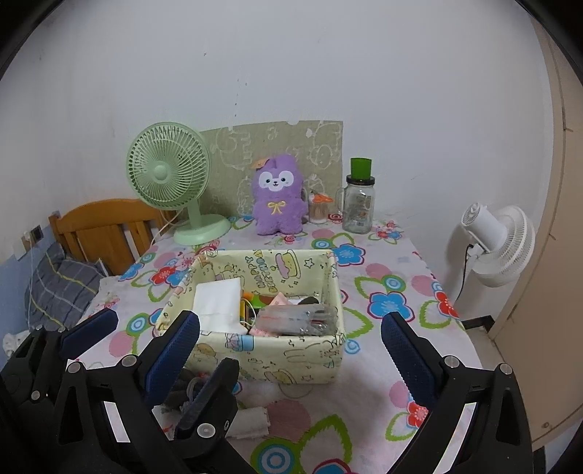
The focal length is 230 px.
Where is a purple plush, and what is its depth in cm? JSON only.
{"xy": [279, 197], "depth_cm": 54.5}
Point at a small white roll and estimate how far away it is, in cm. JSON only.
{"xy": [251, 419], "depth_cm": 18.4}
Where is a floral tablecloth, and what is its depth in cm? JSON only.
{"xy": [386, 303], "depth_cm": 34.2}
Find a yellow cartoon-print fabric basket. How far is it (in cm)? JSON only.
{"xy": [270, 361], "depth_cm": 20.3}
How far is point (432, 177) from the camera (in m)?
0.591
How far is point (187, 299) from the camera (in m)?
0.262
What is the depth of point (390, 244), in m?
0.502
